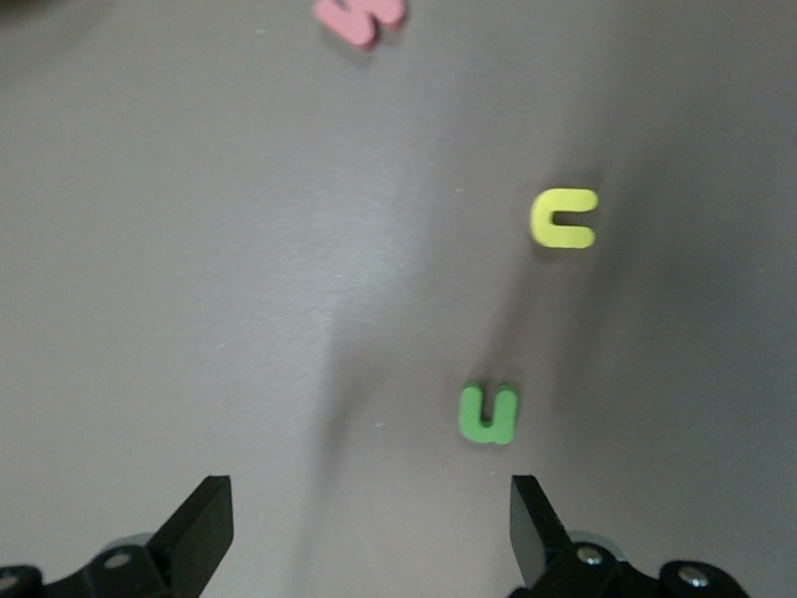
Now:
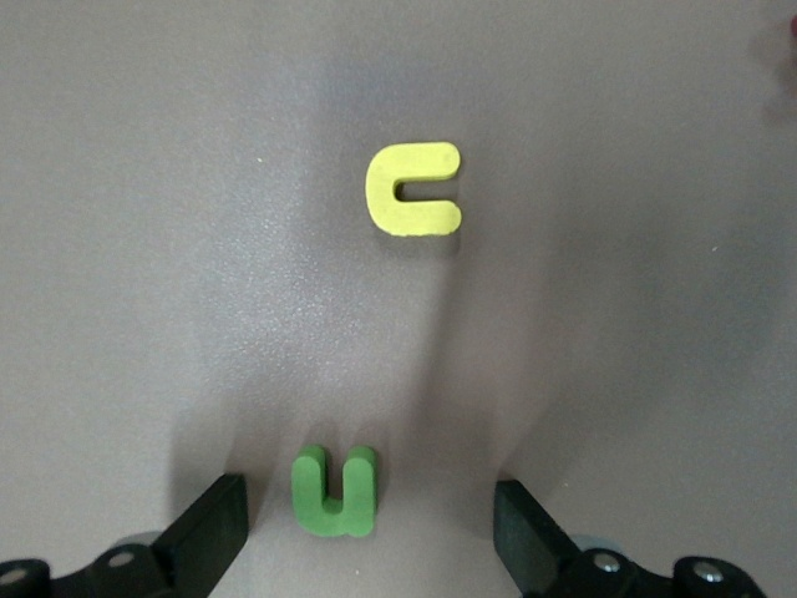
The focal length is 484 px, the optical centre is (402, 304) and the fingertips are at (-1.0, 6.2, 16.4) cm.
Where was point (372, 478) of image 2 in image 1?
[515, 406]
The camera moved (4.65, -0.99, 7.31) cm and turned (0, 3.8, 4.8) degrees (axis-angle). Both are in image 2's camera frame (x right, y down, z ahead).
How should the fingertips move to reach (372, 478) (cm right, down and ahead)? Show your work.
Match in image 1: (515, 406)
Lens distortion: small
Without the rotation = (515, 406) rotated by (0, -3.8, -4.8) degrees = (490, 396)
Shift in x = 490 - 372 = 118 px
Pixels from centre = 490 - 402 = 88 px
Depth = (focal length * move right - pixels from centre * move ahead) / shift = (484 * 4.65 - 88 * 7.31) / 118 = (2250.6 - 643.28) / 118 = 1607.32 / 118 = 13.6 cm
Right of the camera = (x - centre x) * depth / focal length = (372 - 402) * 13.6 / 484 = -0.8 cm
Down from the camera = (y - centre y) * depth / focal length = (478 - 304) * 13.6 / 484 = 4.9 cm
From the fingertips = (right, down, depth) - fingertips = (-0.8, 4.9, 13.6) - (-1.0, 6.2, 16.4) = (0.2, -1.3, -2.8) cm
Between the fingers? maybe
